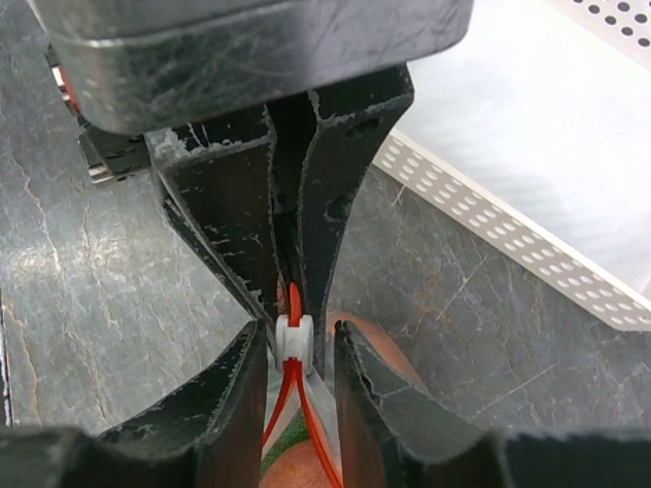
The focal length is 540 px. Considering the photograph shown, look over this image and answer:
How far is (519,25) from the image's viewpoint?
0.434 metres

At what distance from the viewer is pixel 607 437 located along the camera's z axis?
0.035m

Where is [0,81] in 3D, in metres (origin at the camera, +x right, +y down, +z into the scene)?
(-0.246, -0.123, 0.403)

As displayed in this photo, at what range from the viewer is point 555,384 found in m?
0.387

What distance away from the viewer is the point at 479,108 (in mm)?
419

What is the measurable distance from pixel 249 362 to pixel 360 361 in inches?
0.90

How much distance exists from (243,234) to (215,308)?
265mm

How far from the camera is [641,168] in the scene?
0.418 m

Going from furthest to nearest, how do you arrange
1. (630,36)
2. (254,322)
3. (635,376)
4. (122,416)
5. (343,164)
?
(630,36), (635,376), (122,416), (254,322), (343,164)

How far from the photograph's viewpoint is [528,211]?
40.7 cm

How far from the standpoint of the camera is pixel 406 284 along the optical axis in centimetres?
39.4

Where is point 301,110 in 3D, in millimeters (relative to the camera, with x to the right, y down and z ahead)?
(-5, -25, 104)

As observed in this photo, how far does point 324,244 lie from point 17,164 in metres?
0.341

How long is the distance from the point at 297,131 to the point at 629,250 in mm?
375

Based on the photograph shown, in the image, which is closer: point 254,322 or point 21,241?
point 254,322

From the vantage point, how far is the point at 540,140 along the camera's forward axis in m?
0.418

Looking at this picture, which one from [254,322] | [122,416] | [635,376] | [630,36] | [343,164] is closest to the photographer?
[343,164]

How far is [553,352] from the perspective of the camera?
0.391m

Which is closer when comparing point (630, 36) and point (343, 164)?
point (343, 164)

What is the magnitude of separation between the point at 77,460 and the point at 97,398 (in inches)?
14.66

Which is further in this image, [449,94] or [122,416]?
[449,94]

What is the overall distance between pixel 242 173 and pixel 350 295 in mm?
292

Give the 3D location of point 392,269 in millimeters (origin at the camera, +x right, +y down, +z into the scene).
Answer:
(48, 19, 395)
